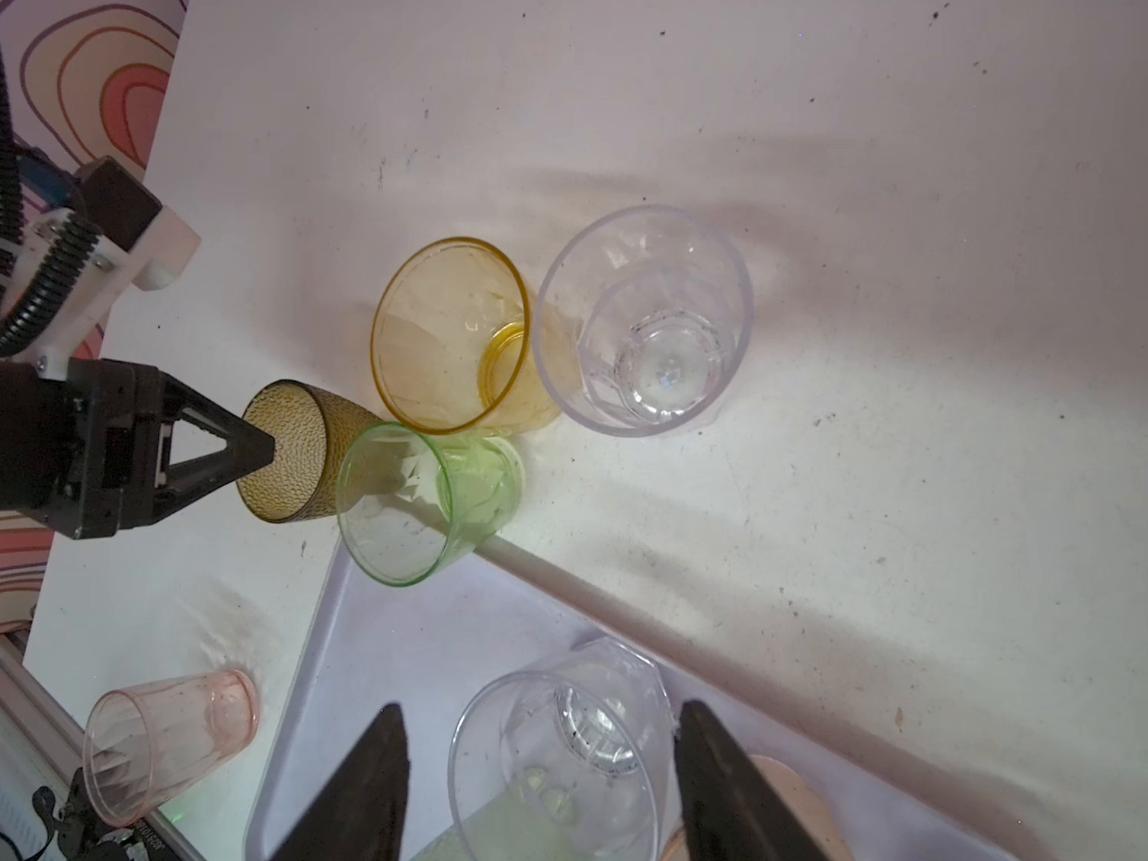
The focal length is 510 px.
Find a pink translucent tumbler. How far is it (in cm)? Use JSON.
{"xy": [164, 731], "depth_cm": 32.0}
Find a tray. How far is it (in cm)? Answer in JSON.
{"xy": [418, 644], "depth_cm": 32.1}
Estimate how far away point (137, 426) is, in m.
0.22
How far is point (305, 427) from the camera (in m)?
0.28
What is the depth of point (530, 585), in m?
0.29
